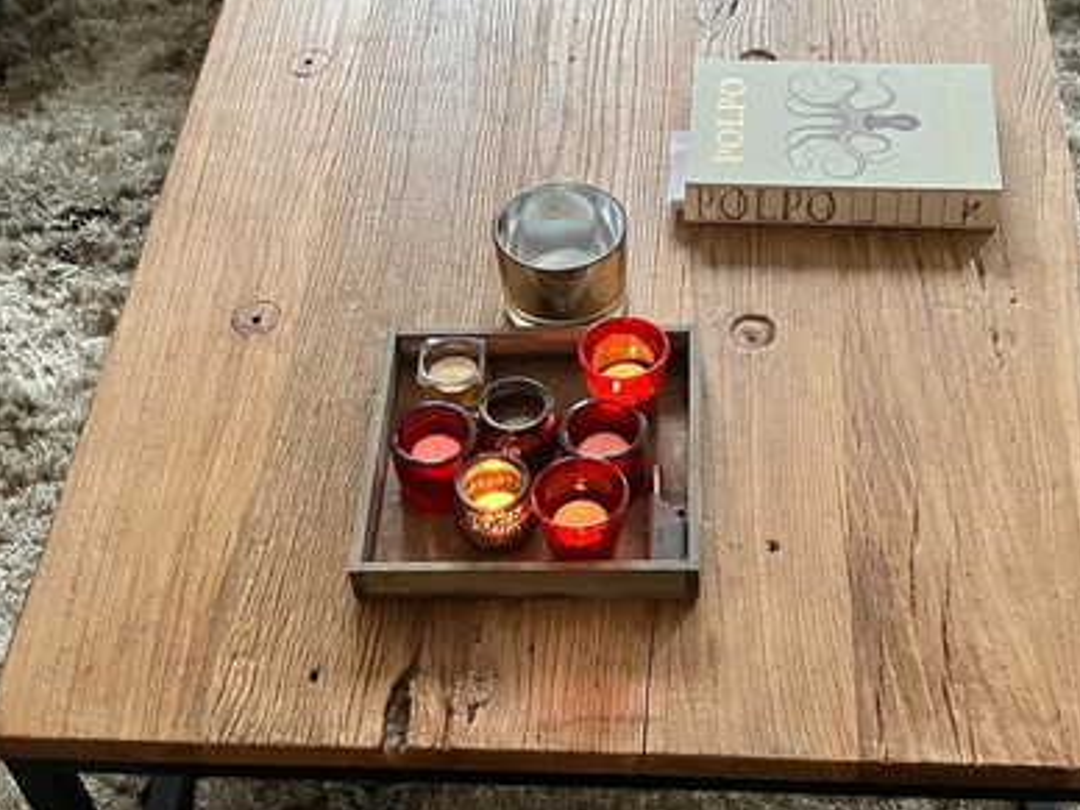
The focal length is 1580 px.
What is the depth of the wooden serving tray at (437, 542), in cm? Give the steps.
Opposite edges: (365, 463), (700, 463)
True span ≈ 22.7 cm
Span in pixels = 700 - 365 = 335 px
Depth = focal length * true span / span in pixels = 1580 * 22.7 / 335 = 107.1 cm
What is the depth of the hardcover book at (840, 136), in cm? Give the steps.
Opposite edges: (682, 142), (999, 148)
True span ≈ 25.1 cm
Span in pixels = sqrt((999 - 682)^2 + (148 - 142)^2) = 317 px
Depth = focal length * true span / span in pixels = 1580 * 25.1 / 317 = 125.1 cm
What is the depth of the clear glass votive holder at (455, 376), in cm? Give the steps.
Opposite edges: (415, 372), (487, 372)
True span ≈ 5.2 cm
Span in pixels = 487 - 415 = 72 px
Depth = focal length * true span / span in pixels = 1580 * 5.2 / 72 = 114.1 cm
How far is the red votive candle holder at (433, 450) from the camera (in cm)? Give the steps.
Opposite edges: (434, 401), (434, 512)
True span ≈ 7.6 cm
Span in pixels = 512 - 401 = 111 px
Depth = focal length * true span / span in pixels = 1580 * 7.6 / 111 = 108.2 cm
